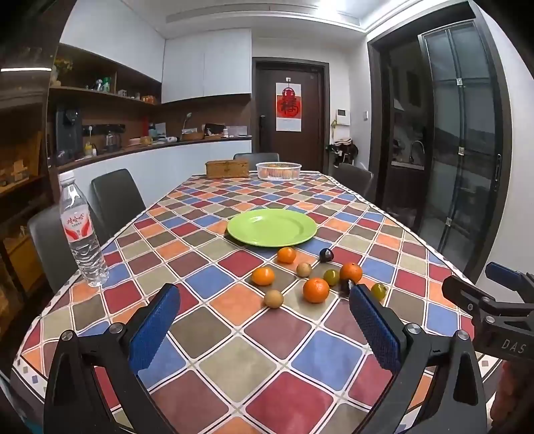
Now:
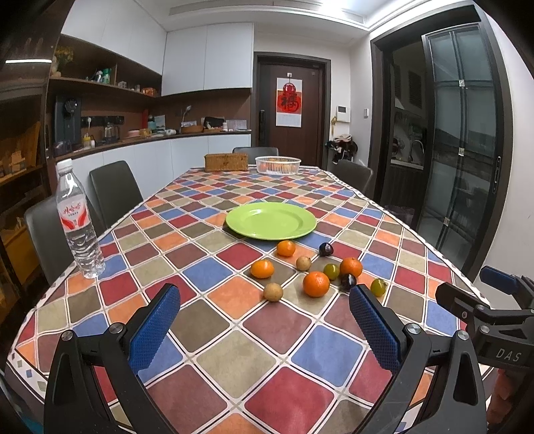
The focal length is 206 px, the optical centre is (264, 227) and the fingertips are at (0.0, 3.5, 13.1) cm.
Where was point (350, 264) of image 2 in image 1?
[350, 269]
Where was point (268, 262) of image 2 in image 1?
[269, 269]
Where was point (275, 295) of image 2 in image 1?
[276, 302]
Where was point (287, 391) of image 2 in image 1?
[287, 395]
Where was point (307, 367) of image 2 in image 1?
[307, 372]
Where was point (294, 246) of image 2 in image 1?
[294, 253]
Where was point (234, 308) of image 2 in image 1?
[236, 315]
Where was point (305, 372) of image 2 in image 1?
[305, 376]
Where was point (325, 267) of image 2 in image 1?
[326, 273]
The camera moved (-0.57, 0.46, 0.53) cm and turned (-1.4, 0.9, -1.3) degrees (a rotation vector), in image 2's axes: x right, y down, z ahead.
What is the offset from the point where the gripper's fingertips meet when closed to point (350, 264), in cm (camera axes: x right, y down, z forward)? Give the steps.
Same point in image 1: (350, 269)
Lens distortion: small
Corrected for the turn = (350, 269) rotated by (1.4, -0.9, 1.3) degrees = (345, 265)
Disparity in x = 345 - 350 = -5 px, too small to triangulate
Depth by eye ~ 31.4 cm
Right of the camera ~ 14.1 cm
Down from the camera ~ 6.1 cm
Offset = (right, down, depth) - fingertips = (14.1, 6.1, 31.4) - (0.0, 3.5, 13.1) = (14.1, 2.6, 18.3) cm
Between the fingers? no
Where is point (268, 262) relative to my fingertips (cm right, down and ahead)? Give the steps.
Same point in image 1: (269, 269)
Lens distortion: small
Corrected for the turn = (269, 269) rotated by (1.4, -0.9, 1.3) degrees = (265, 264)
Disparity in x = 265 - 268 = -3 px, too small to triangulate
Depth by eye ~ 32.9 cm
Right of the camera = (x - centre x) * depth / focal length = (268 - 264) * 32.9 / 206 = 0.6 cm
Down from the camera = (y - centre y) * depth / focal length = (262 - 227) * 32.9 / 206 = 5.6 cm
Offset = (right, down, depth) - fingertips = (0.6, 5.6, 32.9) - (0.0, 3.5, 13.1) = (0.6, 2.1, 19.8) cm
Between the fingers? no
